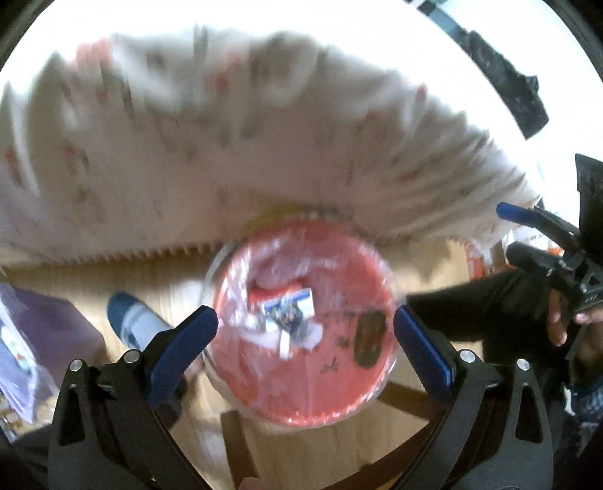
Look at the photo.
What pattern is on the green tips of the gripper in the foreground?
The tips are blue, and look plain.
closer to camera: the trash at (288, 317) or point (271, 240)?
Point (271, 240)
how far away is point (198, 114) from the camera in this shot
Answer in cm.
~9.7cm
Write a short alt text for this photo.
Gripper above a lined red bin beside a bed
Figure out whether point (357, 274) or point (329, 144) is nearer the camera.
Point (329, 144)
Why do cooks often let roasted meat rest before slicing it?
Resting helps the meat hold on to its juices when it is cut.
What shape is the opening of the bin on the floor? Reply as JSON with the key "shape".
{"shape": "round"}
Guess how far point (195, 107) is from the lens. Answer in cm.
~9.2cm
